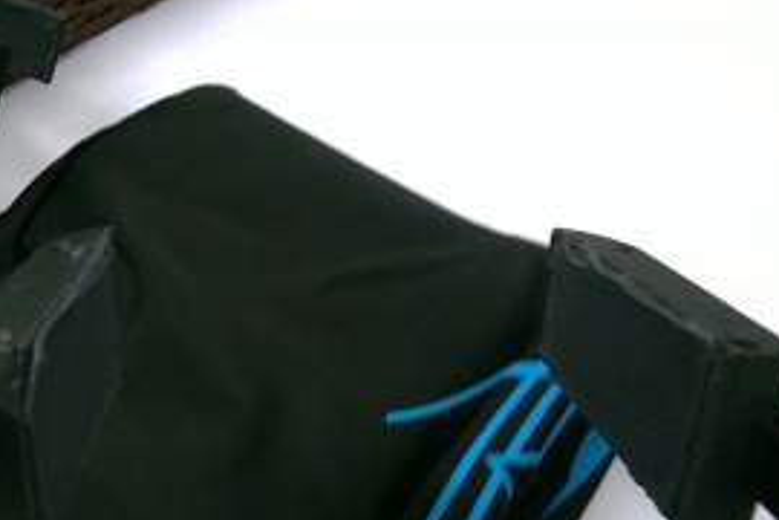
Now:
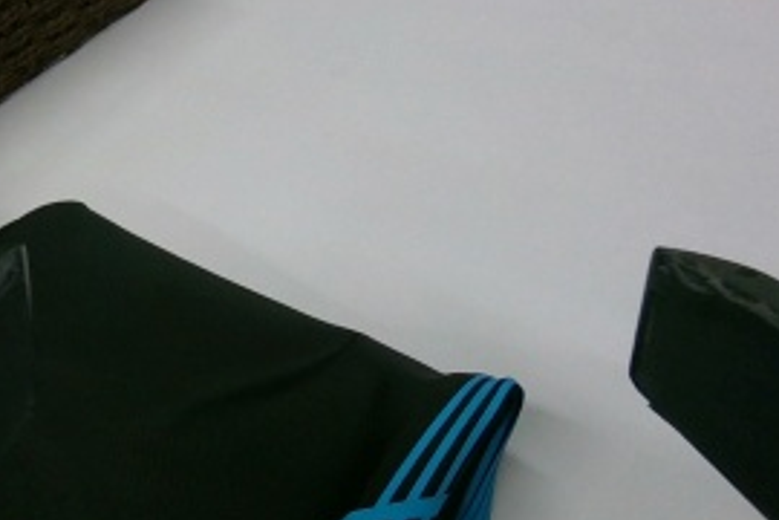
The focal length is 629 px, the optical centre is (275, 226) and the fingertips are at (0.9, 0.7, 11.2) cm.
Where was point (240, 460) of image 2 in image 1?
[383, 326]
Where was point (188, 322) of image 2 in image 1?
[333, 202]
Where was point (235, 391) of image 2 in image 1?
[377, 268]
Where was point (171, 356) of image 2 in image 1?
[316, 230]
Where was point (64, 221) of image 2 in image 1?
[216, 102]
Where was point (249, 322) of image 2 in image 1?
[394, 210]
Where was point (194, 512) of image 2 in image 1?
[339, 363]
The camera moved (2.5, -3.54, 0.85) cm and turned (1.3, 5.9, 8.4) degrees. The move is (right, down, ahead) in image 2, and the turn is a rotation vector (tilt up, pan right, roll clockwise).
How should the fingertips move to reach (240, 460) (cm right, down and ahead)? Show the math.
In image 1: (383, 326)
Lens distortion: small
With the camera's turn undone = (383, 326) rotated by (-1.3, -5.9, -8.4) degrees = (332, 327)
Parallax in y = 327 − 460 = -133 px
Pixels from centre = 327 − 226 = 101 px
Depth = (focal length × move down − pixels from centre × move ahead) / parallax = (629 × (-3.54) − 101 × 0.85) / (-133) = (-2226.66 − 85.85) / (-133) = -2312.51 / (-133) = 17.4 cm
Right of the camera = (x − centre x) × depth / focal length = (240 − 275) × 17.4 / 629 = -1.0 cm
Down from the camera = (y − centre y) × depth / focal length = (460 − 226) × 17.4 / 629 = 6.5 cm
Offset = (right, down, depth) − fingertips = (-1.0, 6.5, 17.4) − (0.9, 0.7, 11.2) = (-1.9, 5.8, 6.2) cm
Would closing now pinch that exact spot? no
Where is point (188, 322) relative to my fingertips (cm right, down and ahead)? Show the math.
In image 1: (333, 202)
Lens distortion: small
With the camera's turn undone = (333, 202) rotated by (-1.3, -5.9, -8.4) degrees = (265, 213)
Parallax in y = 213 − 322 = -109 px
Pixels from centre = 213 − 226 = -13 px
Depth = (focal length × move down − pixels from centre × move ahead) / parallax = (629 × (-3.54) − (-13) × 0.85) / (-109) = (-2226.66 − (-11.05)) / (-109) = -2215.61 / (-109) = 20.3 cm
Right of the camera = (x − centre x) × depth / focal length = (188 − 275) × 20.3 / 629 = -2.8 cm
Down from the camera = (y − centre y) × depth / focal length = (322 − 226) × 20.3 / 629 = 3.1 cm
Offset = (right, down, depth) − fingertips = (-2.8, 3.1, 20.3) − (0.9, 0.7, 11.2) = (-3.7, 2.4, 9.1) cm
Would closing now pinch that exact spot? no
